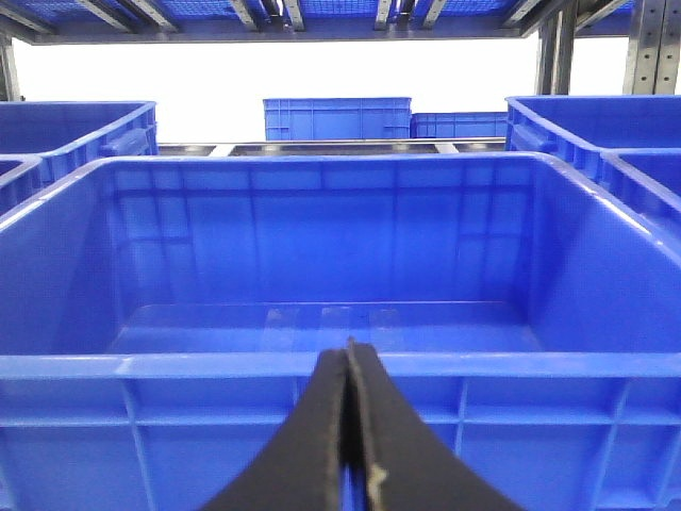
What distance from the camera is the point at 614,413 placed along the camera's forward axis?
21.3 centimetres

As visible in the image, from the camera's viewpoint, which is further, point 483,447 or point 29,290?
point 29,290

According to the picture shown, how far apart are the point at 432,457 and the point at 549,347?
41.8cm

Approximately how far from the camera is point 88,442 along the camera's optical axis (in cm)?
22.6

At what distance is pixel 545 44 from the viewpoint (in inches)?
73.57

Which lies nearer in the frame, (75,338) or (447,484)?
(447,484)

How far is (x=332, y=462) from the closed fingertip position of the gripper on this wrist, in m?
0.045

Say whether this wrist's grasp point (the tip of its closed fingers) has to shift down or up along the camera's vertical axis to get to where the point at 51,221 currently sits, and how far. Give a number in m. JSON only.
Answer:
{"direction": "up", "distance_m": 0.049}

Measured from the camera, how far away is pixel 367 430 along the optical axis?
8.1 cm

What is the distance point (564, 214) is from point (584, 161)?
122mm

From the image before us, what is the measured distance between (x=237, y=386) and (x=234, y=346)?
278 millimetres

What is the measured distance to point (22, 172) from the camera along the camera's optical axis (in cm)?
45.2

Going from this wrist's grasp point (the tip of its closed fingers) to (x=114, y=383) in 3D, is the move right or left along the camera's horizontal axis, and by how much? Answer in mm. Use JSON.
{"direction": "left", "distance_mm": 93}

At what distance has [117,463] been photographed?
23.2 cm

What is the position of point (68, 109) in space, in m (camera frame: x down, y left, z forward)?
(-0.201, 0.411, 0.783)

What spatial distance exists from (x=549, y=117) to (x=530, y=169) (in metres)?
0.343

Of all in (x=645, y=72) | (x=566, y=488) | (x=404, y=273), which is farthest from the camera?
(x=645, y=72)

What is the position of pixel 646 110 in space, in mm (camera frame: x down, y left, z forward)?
(-197, -445, 775)

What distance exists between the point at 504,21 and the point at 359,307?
1.692 meters

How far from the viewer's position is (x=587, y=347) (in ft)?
1.260

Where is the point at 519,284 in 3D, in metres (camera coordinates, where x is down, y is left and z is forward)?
(0.040, -0.174, 0.519)

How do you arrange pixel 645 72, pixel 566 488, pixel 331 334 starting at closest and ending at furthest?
pixel 566 488 → pixel 331 334 → pixel 645 72

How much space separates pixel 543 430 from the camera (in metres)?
0.220

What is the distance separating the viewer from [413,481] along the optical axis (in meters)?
0.067

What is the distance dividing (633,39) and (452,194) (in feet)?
3.445

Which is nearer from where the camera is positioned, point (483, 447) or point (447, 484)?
point (447, 484)

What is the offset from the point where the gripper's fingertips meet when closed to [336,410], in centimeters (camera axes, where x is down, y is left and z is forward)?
(-0.4, 0.2, -3.1)
